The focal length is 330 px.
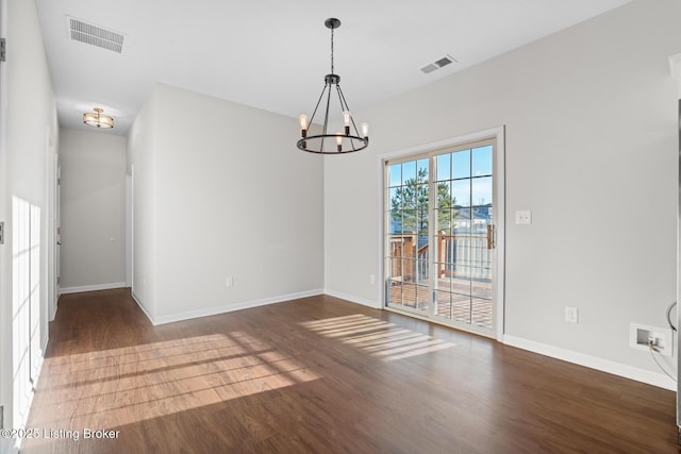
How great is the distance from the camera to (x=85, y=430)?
191 cm

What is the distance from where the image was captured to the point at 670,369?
236cm

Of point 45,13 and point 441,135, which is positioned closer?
point 45,13

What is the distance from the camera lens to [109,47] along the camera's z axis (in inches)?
125

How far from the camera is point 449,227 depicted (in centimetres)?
387

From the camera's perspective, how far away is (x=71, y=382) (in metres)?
2.49

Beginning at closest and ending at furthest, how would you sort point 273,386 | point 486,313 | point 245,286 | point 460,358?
point 273,386 < point 460,358 < point 486,313 < point 245,286

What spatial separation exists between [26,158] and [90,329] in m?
2.40

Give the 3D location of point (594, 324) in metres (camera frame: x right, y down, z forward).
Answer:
(2.11, 0.81, 2.72)

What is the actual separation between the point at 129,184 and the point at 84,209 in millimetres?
842

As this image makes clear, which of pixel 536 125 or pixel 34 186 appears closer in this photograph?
pixel 34 186

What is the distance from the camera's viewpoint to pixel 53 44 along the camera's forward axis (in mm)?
3127

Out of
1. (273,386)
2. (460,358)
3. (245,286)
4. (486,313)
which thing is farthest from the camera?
(245,286)

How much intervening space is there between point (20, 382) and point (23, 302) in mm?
487

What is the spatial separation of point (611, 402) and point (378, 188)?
3269 millimetres

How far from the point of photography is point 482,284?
3.57m

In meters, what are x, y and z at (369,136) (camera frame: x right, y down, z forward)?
(0.43, -1.32, 4.78)

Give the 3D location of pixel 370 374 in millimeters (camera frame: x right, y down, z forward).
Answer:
(243, 1183, 2617)

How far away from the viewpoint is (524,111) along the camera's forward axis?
315 cm

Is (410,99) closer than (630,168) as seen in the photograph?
No

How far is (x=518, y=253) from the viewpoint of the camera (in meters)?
3.21

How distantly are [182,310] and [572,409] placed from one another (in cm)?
403

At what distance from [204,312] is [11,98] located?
313 centimetres
